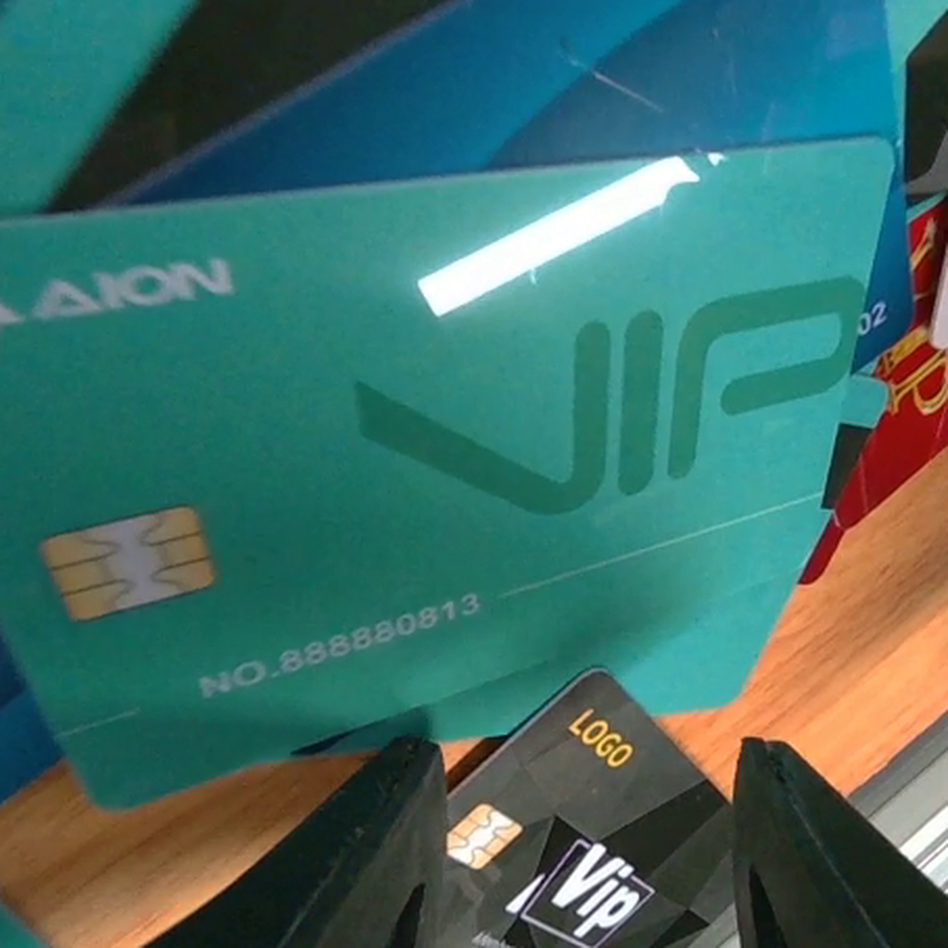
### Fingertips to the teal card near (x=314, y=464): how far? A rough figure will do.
I estimate 5 cm.

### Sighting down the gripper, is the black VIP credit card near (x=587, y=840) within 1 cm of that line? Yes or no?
no

